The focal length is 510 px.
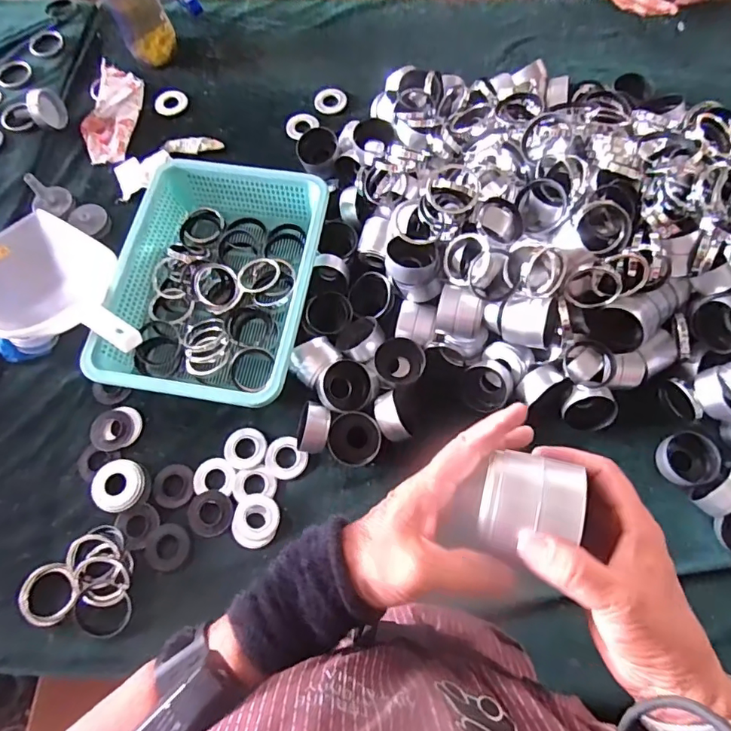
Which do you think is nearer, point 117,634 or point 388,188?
point 117,634

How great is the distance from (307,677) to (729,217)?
0.661 m

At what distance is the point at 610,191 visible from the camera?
0.656m

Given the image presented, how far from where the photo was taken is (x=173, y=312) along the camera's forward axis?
78.7cm

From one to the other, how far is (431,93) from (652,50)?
1.528 feet

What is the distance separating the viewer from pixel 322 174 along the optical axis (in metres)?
0.838

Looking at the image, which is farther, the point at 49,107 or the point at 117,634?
the point at 49,107

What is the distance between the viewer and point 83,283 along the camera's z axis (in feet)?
2.392

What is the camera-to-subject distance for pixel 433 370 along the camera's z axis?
0.747 m

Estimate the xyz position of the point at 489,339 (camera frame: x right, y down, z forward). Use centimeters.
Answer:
(17.2, -3.6, 70.1)

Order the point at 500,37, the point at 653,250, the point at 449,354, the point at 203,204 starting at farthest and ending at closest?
1. the point at 500,37
2. the point at 203,204
3. the point at 449,354
4. the point at 653,250

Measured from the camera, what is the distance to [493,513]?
0.299 m

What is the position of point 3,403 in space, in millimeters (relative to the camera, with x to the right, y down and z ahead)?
(-534, 56, 746)

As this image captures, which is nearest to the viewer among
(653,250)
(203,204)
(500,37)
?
(653,250)

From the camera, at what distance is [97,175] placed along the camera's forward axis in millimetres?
875

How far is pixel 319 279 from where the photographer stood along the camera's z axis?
0.773 metres

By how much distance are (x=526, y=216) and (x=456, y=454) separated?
482 millimetres

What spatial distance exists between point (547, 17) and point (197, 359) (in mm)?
890

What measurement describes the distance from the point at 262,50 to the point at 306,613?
100.8 centimetres

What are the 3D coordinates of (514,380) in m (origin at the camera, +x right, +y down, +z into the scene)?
(0.201, 0.020, 0.681)

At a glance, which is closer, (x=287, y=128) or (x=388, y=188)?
(x=388, y=188)

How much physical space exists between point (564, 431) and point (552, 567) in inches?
17.87

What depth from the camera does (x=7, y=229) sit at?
804mm
